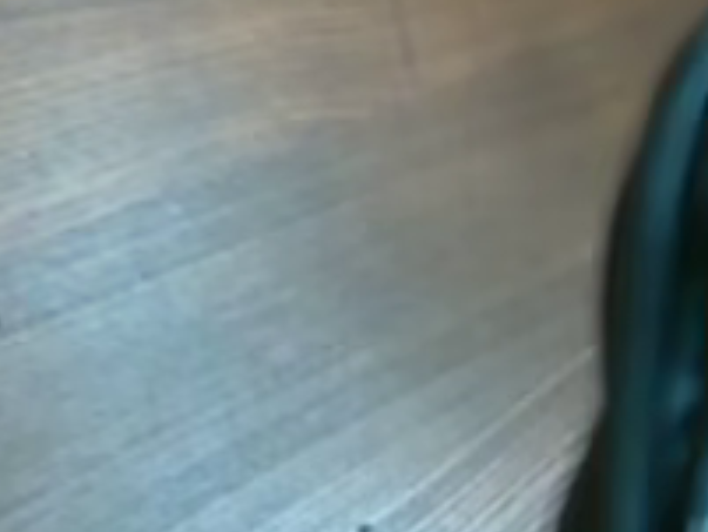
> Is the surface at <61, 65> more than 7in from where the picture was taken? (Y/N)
Y.
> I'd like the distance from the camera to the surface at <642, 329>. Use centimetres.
The surface at <642, 329> sits about 11.2cm away.
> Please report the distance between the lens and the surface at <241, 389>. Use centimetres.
32.1cm, roughly.
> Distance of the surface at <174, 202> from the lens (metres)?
That's 0.311m.
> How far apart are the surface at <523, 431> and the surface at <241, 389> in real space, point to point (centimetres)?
My estimate is 13.9cm.
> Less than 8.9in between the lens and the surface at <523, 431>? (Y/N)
N.
